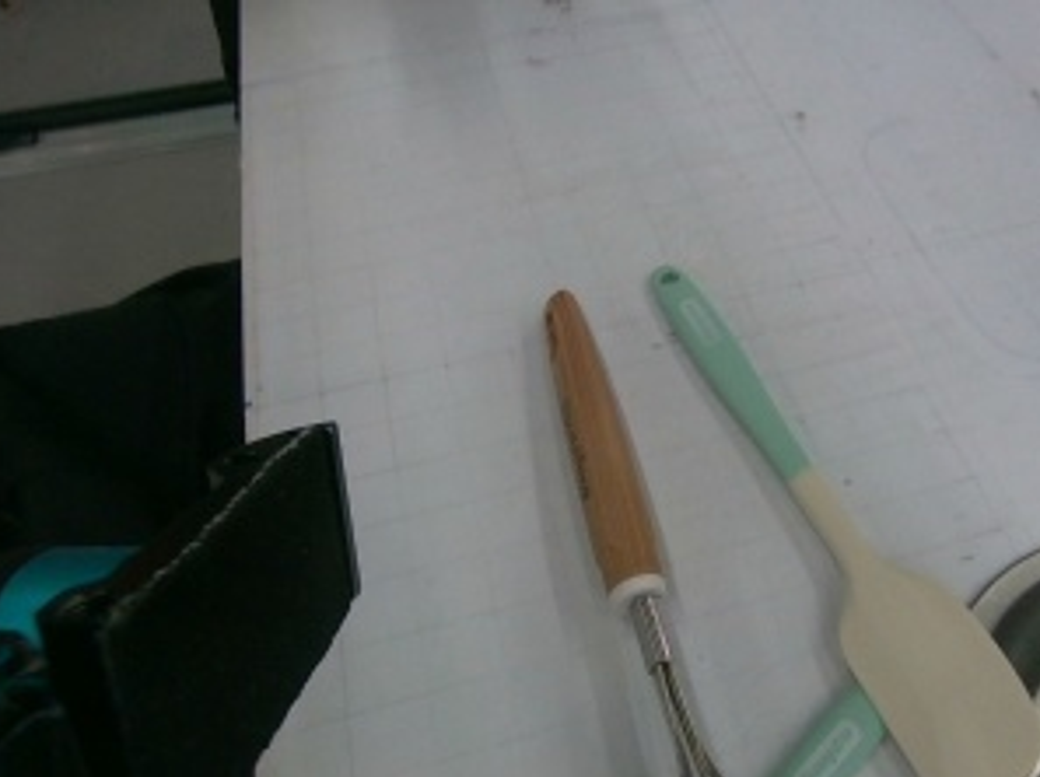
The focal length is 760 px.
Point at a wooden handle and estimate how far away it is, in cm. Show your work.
Location: (611, 491)
Opposite edges: (571, 451), (629, 436)
Span in pixels = √((629 - 571)² + (451 - 436)²) = 60 px
Physical span ≈ 1.9 cm
Depth = focal length × physical span / span in pixels = 760 × 1.9 / 60 = 24.1 cm
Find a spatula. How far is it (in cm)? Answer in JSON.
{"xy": [926, 659], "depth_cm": 21.7}
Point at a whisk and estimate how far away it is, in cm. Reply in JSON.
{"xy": [600, 421], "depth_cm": 25.0}
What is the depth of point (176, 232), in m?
1.195
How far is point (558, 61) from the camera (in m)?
0.387
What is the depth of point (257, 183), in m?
0.341
